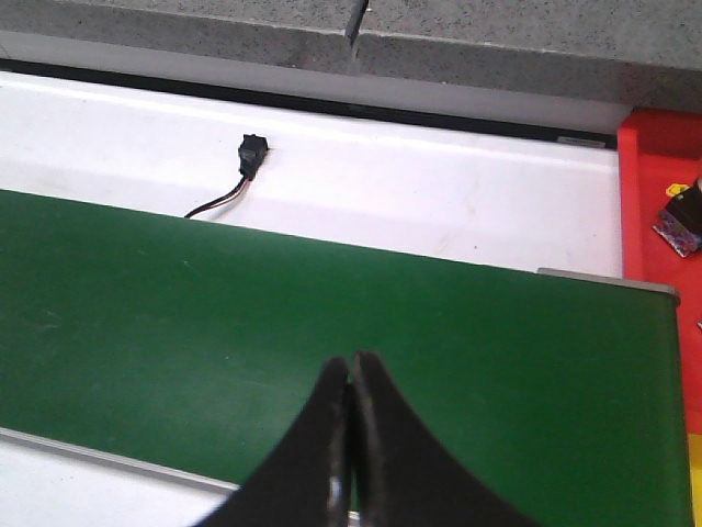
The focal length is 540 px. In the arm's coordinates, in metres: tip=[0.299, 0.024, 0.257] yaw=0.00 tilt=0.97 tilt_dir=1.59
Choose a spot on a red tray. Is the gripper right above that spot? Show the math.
Red tray: at (659, 142)
Spot straight below the gripper: (377, 525)
Offset right in the image ≈ 0.236 m
Offset up in the image ≈ 0.273 m
Image right, in the arm's axes = (cos(yaw), sin(yaw)) = (cos(0.00), sin(0.00)) = (1.000, 0.000)
Image up, in the arm's axes = (-sin(yaw), cos(yaw)) = (0.000, 1.000)
Move = offset right × image right + offset up × image up = 0.236 × (1.000, 0.000) + 0.273 × (0.000, 1.000) = (0.236, 0.273) m
New position = tip + move = (0.299, 0.024) + (0.236, 0.273) = (0.535, 0.297) m
Length of the move = √(0.236² + 0.273²) = 0.361 m
Lined up (within 0.02 m)? 0.361 ≥ 0.02, so no
